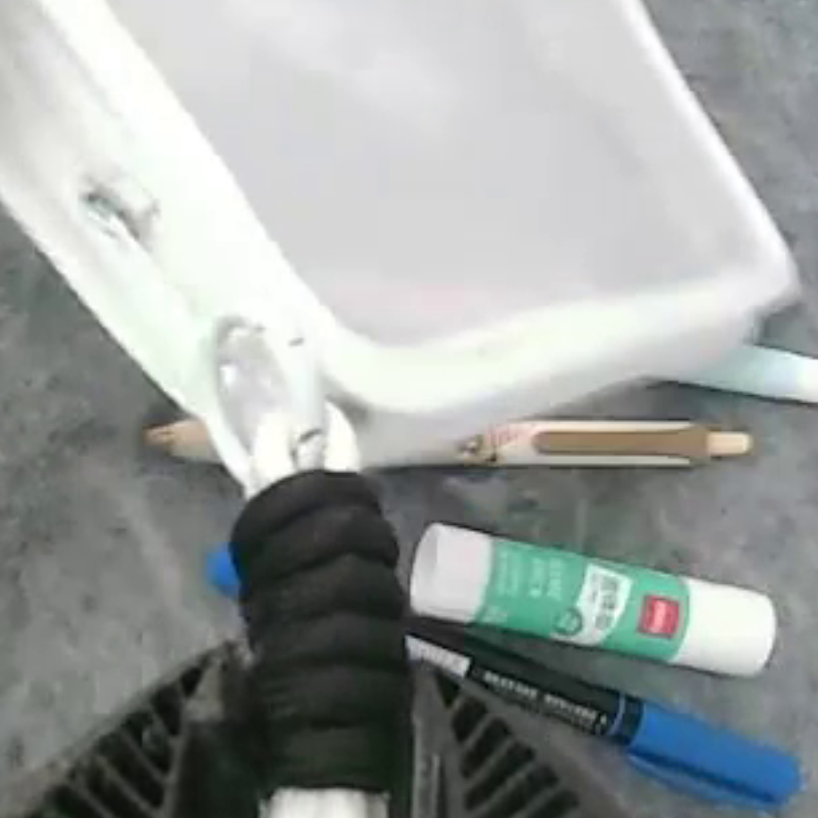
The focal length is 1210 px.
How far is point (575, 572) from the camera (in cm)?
26.6
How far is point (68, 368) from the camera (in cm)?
27.0
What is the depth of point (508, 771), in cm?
11.2
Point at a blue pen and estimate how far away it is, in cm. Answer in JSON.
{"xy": [714, 765], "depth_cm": 27.1}
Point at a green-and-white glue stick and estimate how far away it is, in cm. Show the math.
Position in the image: (470, 577)
Opposite edges: (415, 566), (773, 637)
Span in the image = √((773 - 415)² + (637 - 566)²) = 365 px
True span ≈ 8.5 cm
Depth = focal length × true span / span in the image = 1210 × 8.5 / 365 = 28.2 cm
